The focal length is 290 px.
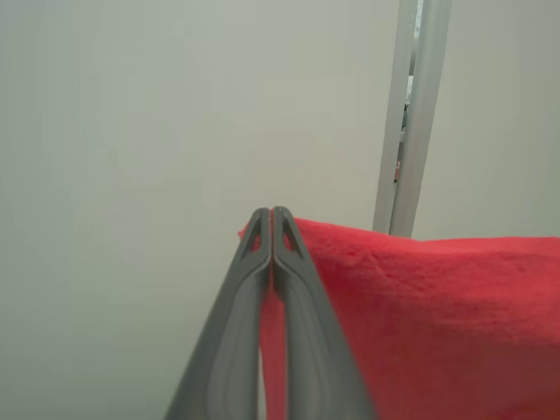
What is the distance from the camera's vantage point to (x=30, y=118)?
14.15 inches

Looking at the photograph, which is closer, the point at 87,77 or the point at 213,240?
the point at 87,77

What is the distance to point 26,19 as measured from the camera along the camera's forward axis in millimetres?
322

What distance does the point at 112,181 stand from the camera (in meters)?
0.41

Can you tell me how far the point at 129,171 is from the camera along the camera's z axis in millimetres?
411

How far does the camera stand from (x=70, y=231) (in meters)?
0.42

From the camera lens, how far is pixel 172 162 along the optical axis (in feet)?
1.38

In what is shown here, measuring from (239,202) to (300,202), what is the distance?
0.10 m

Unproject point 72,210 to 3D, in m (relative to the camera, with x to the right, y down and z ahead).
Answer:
(-0.322, 0.002, 0.412)

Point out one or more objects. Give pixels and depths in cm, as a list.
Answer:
- vertical post [413, 116]: 47.9 cm

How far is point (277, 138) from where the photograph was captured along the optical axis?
1.446ft

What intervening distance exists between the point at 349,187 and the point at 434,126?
0.17m

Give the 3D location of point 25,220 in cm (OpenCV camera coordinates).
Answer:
(-39.4, 1.7, 40.1)

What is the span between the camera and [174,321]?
0.52m

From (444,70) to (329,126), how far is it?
201 millimetres

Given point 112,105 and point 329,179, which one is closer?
point 112,105

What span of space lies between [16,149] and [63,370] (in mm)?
428
